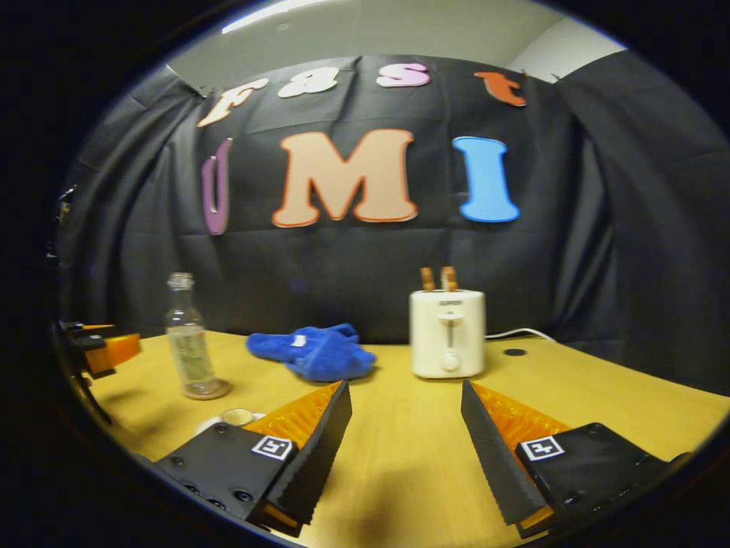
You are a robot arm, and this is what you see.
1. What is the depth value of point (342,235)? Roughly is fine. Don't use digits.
twenty-five inches
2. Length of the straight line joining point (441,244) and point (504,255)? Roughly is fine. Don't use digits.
seven inches
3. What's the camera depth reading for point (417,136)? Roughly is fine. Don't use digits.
twenty-four inches
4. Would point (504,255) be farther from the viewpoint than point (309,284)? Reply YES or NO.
NO
